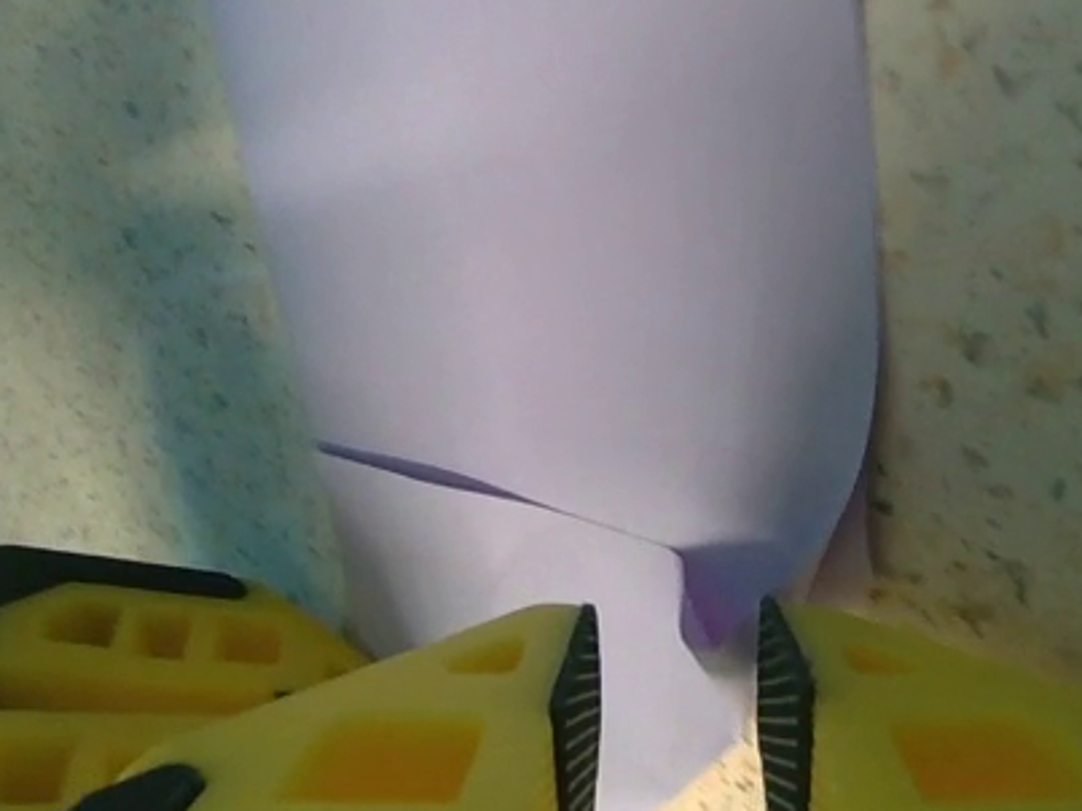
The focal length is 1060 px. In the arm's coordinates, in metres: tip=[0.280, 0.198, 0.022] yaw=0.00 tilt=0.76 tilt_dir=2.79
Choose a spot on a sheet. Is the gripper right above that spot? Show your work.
Sheet: at (554, 95)
Where the gripper would land: (780, 590)
Gap right in the picture ~ -0.029 m
Gap up in the picture ~ 0.047 m
Picture right, in the arm's axes = (cos(yaw), sin(yaw)) = (cos(0.00), sin(0.00)) = (1.000, 0.000)
Picture up, in the arm's axes = (-sin(yaw), cos(yaw)) = (0.000, 1.000)
Move = gap right * picture right + gap up * picture up = -0.029 * (1.000, 0.000) + 0.047 * (0.000, 1.000) = (-0.029, 0.047) m
New position = tip + move = (0.280, 0.198) + (-0.029, 0.047) = (0.251, 0.245) m
Distance to move = sqrt((-0.029)**2 + 0.047**2) = 0.055 m
Lined up (within 0.02 m)? 0.055 >= 0.02, so no
